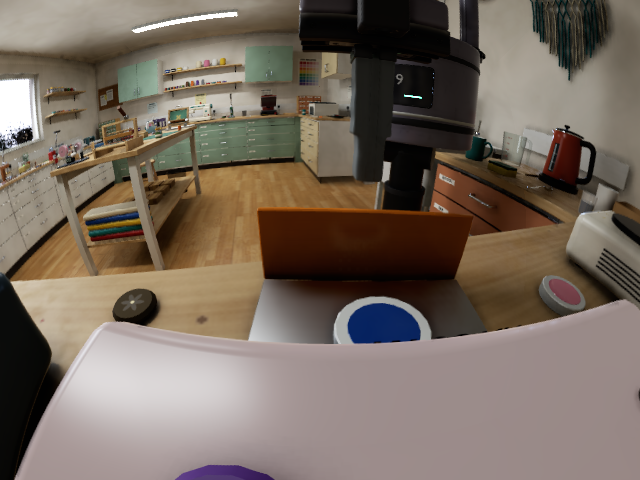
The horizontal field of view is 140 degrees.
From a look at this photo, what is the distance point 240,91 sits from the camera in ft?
13.141

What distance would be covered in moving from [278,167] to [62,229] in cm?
326.6

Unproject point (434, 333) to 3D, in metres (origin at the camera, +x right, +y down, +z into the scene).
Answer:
(0.076, 0.062, 0.155)

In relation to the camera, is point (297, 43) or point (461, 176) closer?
point (461, 176)

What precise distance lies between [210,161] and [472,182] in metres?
4.045

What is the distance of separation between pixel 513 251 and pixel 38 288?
1.943 feet

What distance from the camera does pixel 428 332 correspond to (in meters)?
0.141

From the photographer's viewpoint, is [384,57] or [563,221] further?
[563,221]

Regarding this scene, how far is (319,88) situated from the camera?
430.3 centimetres

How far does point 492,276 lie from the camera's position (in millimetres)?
232

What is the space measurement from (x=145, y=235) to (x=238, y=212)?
3.575 feet

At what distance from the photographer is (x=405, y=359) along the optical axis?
49 mm

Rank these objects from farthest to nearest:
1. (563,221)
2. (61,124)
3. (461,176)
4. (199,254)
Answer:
(61,124) > (199,254) > (461,176) > (563,221)

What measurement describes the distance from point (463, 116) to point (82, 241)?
6.997 ft

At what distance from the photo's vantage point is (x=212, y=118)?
13.493ft

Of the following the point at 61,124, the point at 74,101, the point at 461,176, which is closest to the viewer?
the point at 461,176

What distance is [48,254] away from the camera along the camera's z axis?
160.2 centimetres

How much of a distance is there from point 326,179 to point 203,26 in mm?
3126

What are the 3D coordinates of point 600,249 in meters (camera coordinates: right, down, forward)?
(0.351, 0.012, 0.193)

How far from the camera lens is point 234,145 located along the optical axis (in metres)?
3.909

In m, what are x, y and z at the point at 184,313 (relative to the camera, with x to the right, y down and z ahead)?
(-0.107, 0.058, 0.184)

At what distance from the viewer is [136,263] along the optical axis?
160.7cm
